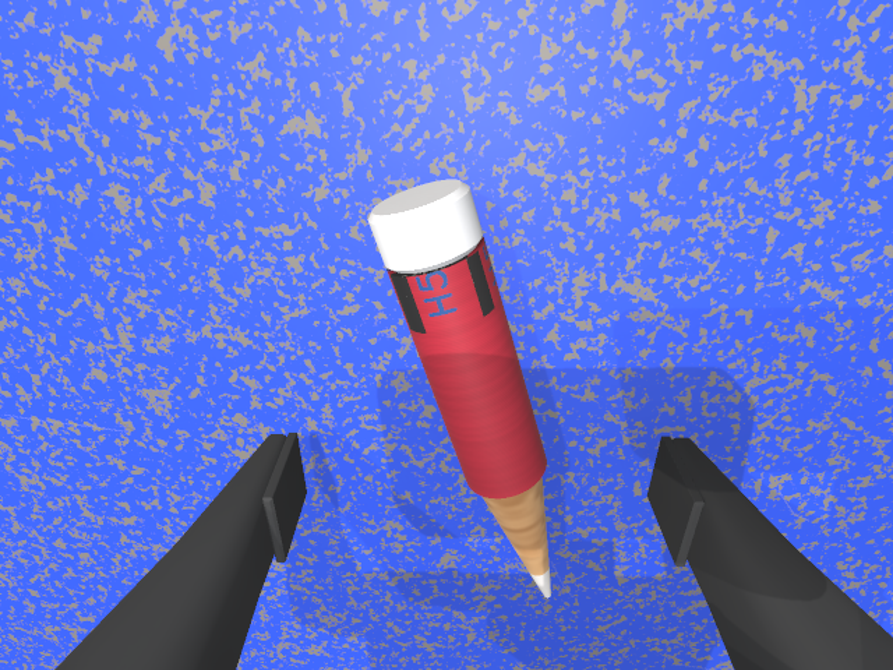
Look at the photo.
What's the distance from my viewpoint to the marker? 8.7 centimetres
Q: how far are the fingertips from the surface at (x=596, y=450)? 2.5 centimetres
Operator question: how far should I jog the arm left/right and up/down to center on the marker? Left 0.3 centimetres and up 3.1 centimetres
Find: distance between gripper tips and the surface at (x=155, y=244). 7.1 centimetres
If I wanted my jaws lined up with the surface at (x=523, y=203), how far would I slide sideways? Right 0.6 centimetres
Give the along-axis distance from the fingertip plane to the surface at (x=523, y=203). 0.7 centimetres
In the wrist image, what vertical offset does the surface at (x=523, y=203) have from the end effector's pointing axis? Up 5.0 centimetres
